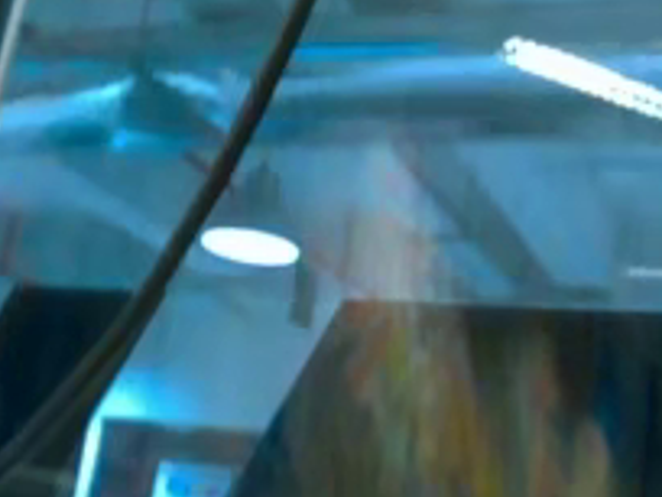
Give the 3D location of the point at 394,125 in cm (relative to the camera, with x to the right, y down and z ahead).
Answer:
(9.3, -17.4, 148.1)

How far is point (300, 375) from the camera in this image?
1259 mm

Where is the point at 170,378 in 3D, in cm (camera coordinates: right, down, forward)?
(-19.1, 15.8, 130.8)

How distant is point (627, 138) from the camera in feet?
4.390

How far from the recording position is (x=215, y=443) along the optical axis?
48.72 inches

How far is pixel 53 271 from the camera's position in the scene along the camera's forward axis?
4.884 feet

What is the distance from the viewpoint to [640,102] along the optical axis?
4.373 ft

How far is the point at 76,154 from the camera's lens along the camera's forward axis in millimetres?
1591

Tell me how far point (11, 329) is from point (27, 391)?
0.313ft

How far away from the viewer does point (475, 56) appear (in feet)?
4.811

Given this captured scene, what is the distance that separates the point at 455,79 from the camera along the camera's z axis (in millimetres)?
1465

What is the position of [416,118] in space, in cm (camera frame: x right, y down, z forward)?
(12.4, -18.2, 147.3)

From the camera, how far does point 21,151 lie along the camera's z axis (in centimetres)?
162.8
